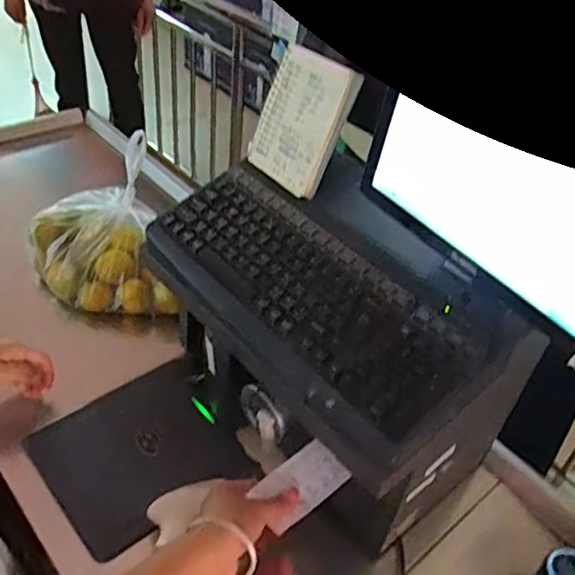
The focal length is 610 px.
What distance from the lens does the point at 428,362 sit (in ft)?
1.80

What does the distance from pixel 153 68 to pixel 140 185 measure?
5.440ft

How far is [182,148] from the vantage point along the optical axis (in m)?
2.78

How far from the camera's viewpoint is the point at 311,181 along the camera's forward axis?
2.241 ft

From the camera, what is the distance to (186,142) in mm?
2775

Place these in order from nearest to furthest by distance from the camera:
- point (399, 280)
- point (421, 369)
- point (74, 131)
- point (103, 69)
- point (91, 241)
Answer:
point (421, 369), point (399, 280), point (91, 241), point (74, 131), point (103, 69)

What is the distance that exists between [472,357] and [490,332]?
0.104 feet

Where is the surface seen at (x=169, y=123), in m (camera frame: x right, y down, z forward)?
(-0.516, -0.718, 2.684)

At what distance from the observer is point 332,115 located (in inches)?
25.81

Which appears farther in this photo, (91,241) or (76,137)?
(76,137)

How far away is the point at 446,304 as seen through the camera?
23.15 inches

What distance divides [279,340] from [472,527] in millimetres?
400

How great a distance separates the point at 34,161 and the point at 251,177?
0.85 m

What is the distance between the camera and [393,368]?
1.813 feet

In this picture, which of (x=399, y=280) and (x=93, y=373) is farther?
(x=93, y=373)

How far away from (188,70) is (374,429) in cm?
229.5

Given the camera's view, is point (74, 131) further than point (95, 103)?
No

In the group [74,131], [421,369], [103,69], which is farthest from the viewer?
[103,69]

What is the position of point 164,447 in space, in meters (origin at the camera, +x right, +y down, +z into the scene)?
(-0.157, 0.205, 0.781)

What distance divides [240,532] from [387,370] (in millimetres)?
192

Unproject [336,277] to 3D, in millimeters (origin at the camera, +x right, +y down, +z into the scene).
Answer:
(49, -10, 615)

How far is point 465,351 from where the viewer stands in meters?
0.55

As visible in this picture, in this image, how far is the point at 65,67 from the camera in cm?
231.4
